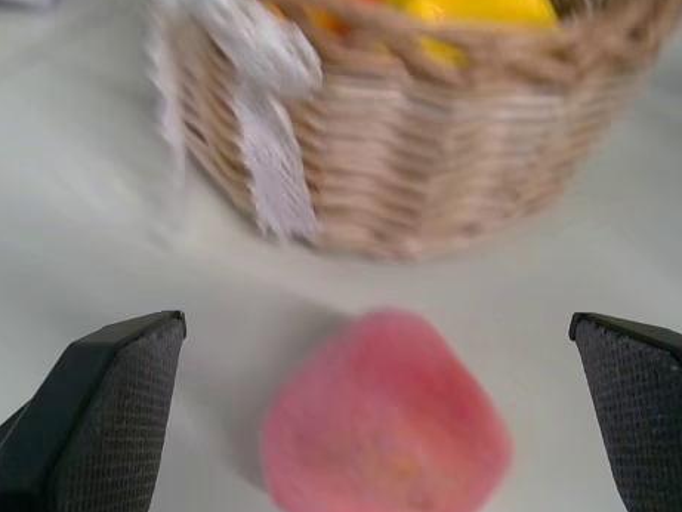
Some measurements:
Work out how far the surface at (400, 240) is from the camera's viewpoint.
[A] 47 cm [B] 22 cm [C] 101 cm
[B] 22 cm
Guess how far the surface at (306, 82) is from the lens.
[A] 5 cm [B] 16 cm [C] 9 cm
[B] 16 cm
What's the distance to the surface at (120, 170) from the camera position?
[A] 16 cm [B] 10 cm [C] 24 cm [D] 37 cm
[C] 24 cm
